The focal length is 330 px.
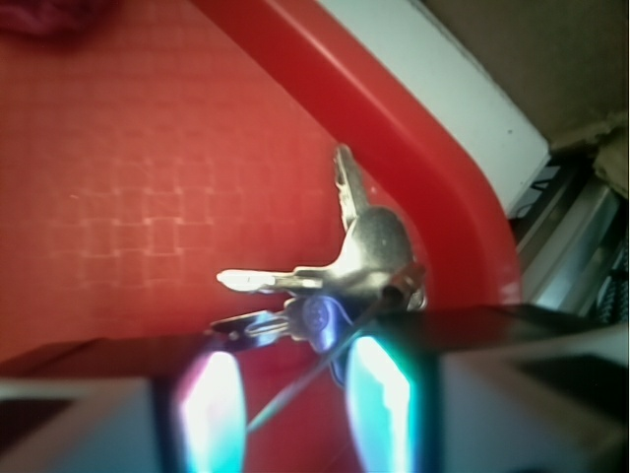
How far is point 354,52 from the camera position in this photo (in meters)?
0.079

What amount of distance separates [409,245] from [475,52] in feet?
0.247

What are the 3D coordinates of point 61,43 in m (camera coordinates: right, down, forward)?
(-0.068, -0.057, 0.085)

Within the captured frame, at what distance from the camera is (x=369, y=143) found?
8.9 cm

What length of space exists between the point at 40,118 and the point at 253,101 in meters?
0.059

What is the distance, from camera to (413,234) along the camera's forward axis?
0.097 meters

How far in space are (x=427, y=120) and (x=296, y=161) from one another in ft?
0.121

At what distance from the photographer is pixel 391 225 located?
0.085 metres

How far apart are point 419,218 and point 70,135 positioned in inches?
3.96

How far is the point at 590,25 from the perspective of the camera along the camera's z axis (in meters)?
0.075

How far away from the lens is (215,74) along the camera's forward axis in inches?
3.64

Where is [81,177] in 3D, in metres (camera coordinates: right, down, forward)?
(-0.059, -0.017, 0.085)

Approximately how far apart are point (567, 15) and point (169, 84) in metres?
0.113

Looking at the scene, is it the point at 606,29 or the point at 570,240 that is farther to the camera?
the point at 570,240

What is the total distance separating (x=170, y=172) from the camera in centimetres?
8.9

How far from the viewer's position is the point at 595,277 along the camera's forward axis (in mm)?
98

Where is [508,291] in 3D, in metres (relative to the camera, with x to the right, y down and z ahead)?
(0.054, 0.013, 0.082)

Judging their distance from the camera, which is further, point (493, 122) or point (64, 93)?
point (493, 122)

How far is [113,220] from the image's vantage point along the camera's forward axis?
8.6 cm

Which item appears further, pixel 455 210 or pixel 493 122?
pixel 493 122

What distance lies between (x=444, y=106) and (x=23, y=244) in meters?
0.133
